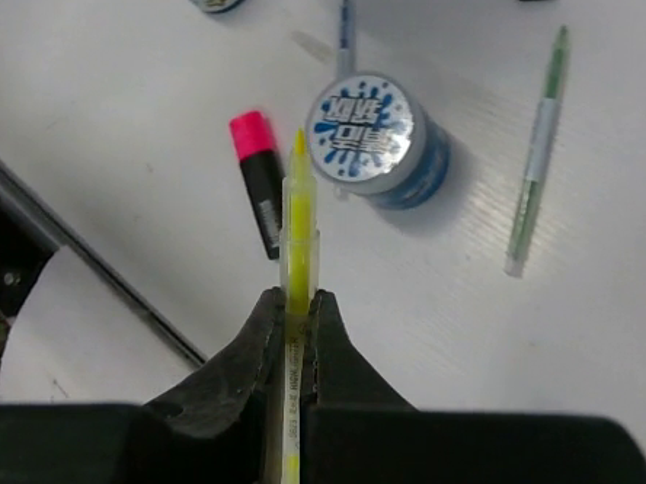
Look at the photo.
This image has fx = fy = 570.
1. Need the closer of the spot at pixel (633, 80) and the spot at pixel (275, 127) to the camera.
the spot at pixel (633, 80)
2. distance from camera to the spot at pixel (555, 105), in millimeters? No need to be exact.
322 millimetres
3. Taking depth into account, what's the distance between the spot at pixel (555, 105) and the spot at pixel (514, 130), in millimeters? No need to be exact.
26 millimetres
